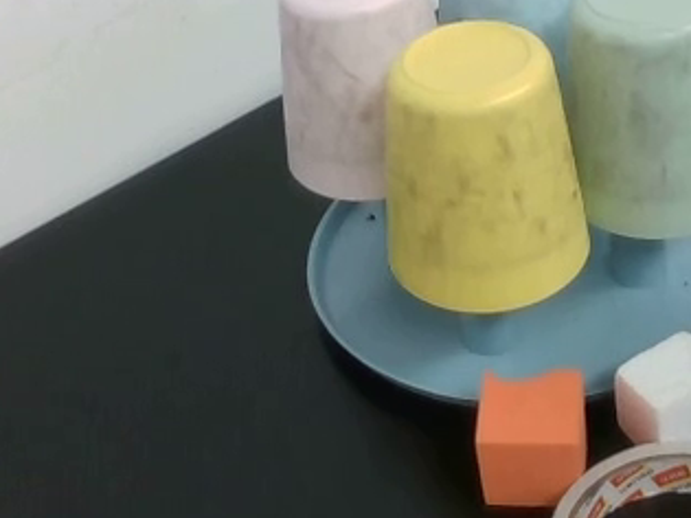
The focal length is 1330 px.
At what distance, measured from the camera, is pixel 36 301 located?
626 mm

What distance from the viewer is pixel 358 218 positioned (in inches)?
24.83

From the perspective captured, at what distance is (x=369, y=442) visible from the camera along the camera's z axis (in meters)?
0.53

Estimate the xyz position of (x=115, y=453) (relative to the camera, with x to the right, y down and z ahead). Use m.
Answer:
(-0.093, 0.079, 0.542)

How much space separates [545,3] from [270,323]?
0.598ft

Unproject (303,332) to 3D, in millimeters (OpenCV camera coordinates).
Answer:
(-18, 32, 583)

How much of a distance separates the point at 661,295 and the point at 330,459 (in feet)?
0.52

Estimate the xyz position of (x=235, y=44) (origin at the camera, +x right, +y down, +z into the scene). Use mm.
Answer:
(-58, -112, 696)

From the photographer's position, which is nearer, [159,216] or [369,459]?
[369,459]

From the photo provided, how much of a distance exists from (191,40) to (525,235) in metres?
0.26

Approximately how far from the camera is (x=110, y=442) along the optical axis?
0.55 m

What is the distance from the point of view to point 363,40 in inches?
20.16

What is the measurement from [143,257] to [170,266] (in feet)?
0.06

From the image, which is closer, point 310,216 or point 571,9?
point 571,9

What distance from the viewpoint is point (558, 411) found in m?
0.49

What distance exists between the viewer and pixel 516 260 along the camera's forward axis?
48.8 centimetres

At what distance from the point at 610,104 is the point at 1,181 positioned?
30.5 cm

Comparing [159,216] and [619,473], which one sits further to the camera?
[159,216]

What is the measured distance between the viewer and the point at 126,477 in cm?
53.2

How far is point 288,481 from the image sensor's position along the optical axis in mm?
518

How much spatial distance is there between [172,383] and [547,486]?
0.560ft
